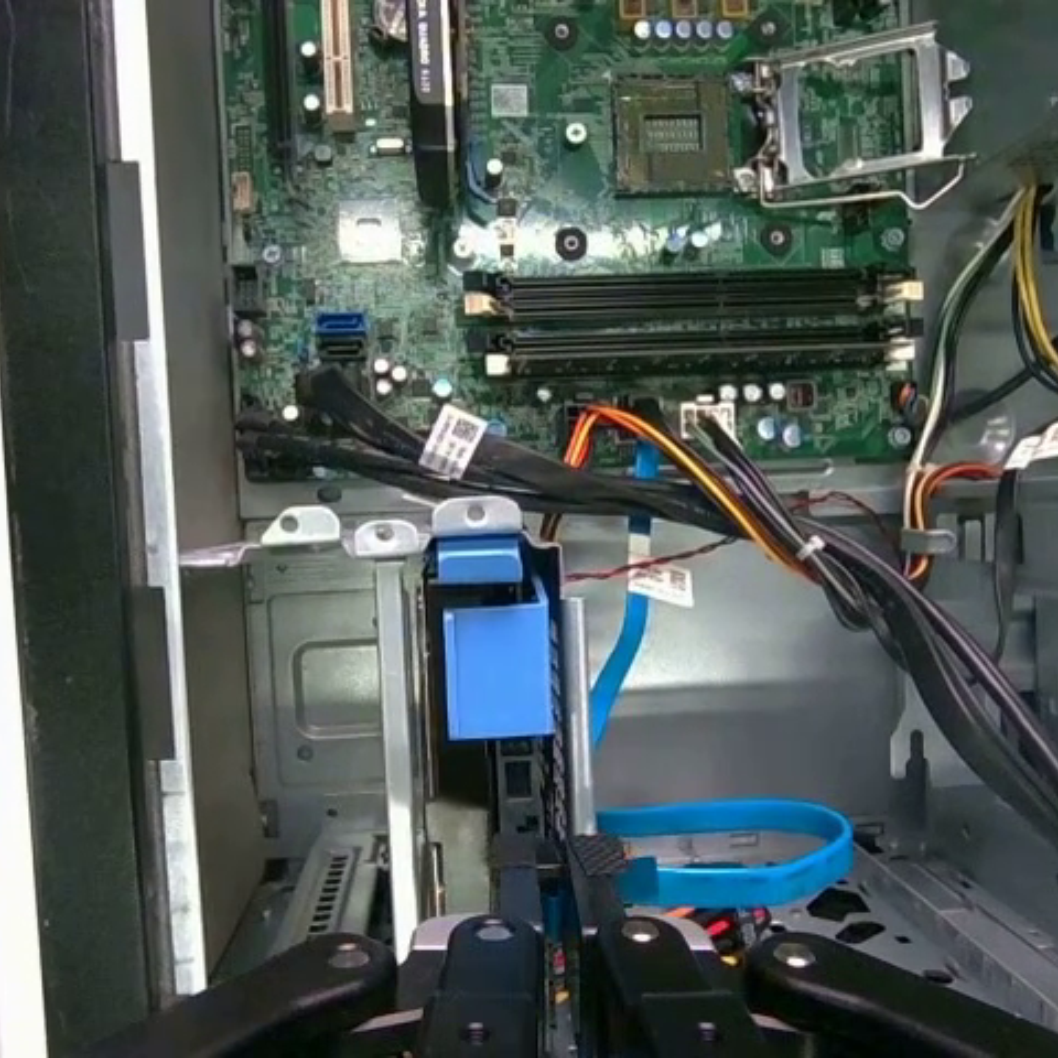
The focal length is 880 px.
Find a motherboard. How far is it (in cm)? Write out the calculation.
Location: (503, 214)
Opposite edges: (230, 230), (907, 230)
Size in pixels = 907 − 230 = 677 px
Actual size ≈ 24.6 cm
Depth = focal length × actual size ÷ size in pixels = 880 × 24.6 ÷ 677 = 32.0 cm
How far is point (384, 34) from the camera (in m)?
0.302
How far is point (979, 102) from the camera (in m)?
0.288
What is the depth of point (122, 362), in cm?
15.7
